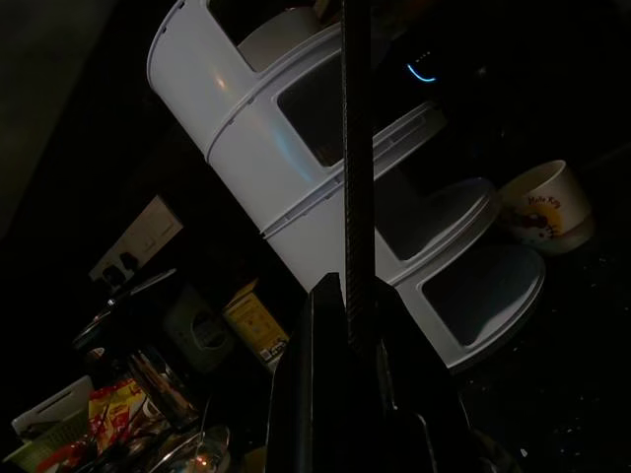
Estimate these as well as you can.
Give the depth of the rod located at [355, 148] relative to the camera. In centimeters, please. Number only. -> 7.6
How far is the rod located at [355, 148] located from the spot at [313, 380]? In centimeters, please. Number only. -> 4.2
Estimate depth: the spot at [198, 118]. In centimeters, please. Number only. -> 39.2
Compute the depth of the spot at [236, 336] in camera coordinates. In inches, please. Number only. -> 27.0
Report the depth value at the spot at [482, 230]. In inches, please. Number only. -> 14.7
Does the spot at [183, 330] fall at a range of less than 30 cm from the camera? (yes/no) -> no
